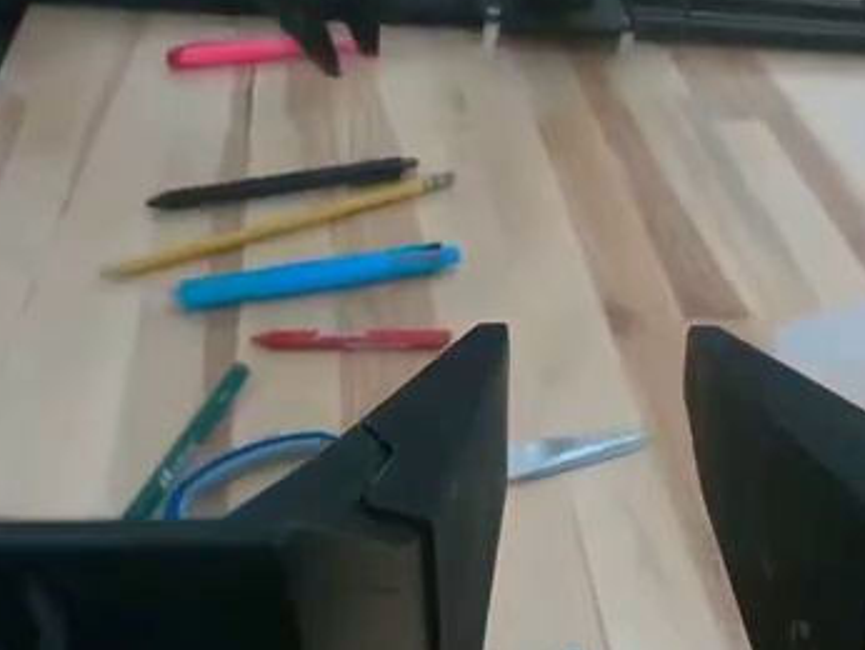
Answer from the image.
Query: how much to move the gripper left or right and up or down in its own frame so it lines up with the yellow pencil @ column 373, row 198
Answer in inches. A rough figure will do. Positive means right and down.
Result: (-4, 4)
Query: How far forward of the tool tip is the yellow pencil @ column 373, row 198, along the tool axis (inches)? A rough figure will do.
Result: 13
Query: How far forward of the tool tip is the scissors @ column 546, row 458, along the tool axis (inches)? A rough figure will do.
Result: 7
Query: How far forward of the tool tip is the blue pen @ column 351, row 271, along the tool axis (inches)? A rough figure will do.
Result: 10
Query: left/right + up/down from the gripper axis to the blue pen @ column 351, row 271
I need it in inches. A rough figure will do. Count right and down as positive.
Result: (-4, 4)
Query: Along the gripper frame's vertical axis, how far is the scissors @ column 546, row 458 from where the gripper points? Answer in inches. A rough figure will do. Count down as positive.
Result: 6
